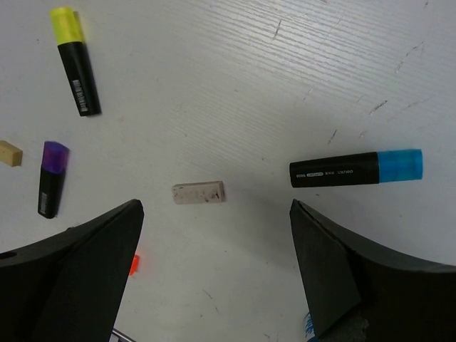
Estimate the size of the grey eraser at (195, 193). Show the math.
True span ≈ 5.6 cm
Edge pixels: (173, 195), (224, 191)
Apparent span = √((224 − 173)² + (195 − 191)²) = 51 px
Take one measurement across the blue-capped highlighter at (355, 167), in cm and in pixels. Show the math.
True span ≈ 2.5 cm
Edge pixels: (355, 155), (357, 184)
Apparent span = √((357 − 355)² + (184 − 155)²) = 29 px
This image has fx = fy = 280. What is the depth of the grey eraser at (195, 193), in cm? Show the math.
Distance from the camera = focal length × true span ÷ apparent span = 280 × 5.6 ÷ 51 = 30.7 cm
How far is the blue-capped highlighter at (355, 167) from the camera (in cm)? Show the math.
Distance from the camera = focal length × true span ÷ apparent span = 280 × 2.5 ÷ 29 = 24.1 cm
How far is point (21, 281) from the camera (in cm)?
6.2
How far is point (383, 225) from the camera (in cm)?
25.3
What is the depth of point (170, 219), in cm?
31.9
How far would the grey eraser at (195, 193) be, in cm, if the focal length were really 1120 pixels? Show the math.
Distance from the camera = focal length × true span ÷ apparent span = 1120 × 5.6 ÷ 51 = 123.0 cm
